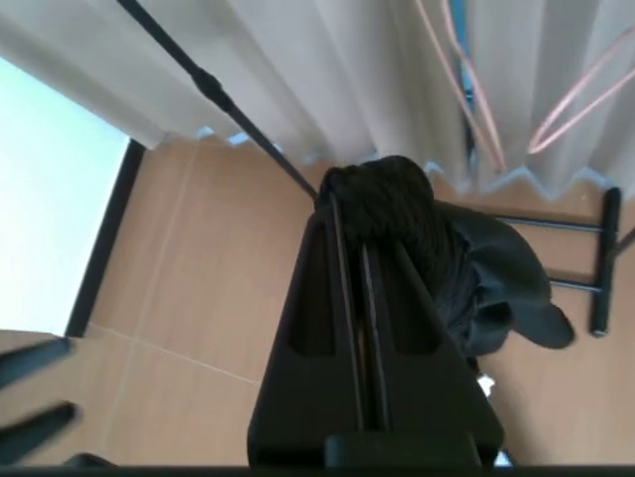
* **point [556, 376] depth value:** 1.15 m
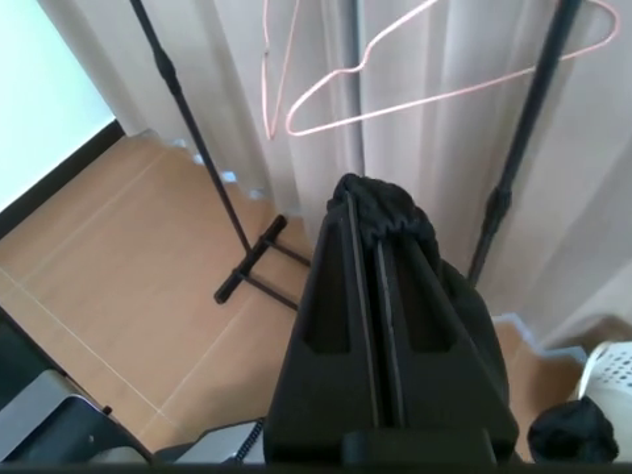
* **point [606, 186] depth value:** 0.79 m
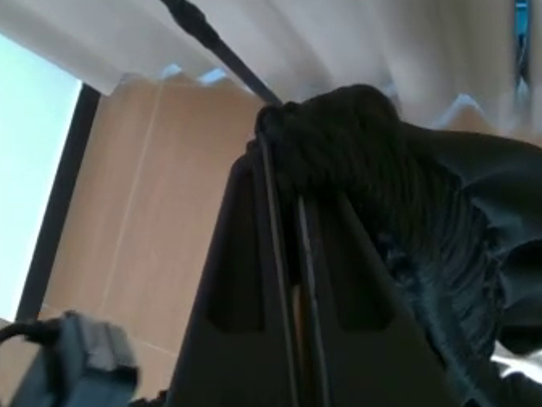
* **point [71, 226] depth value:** 1.88 m
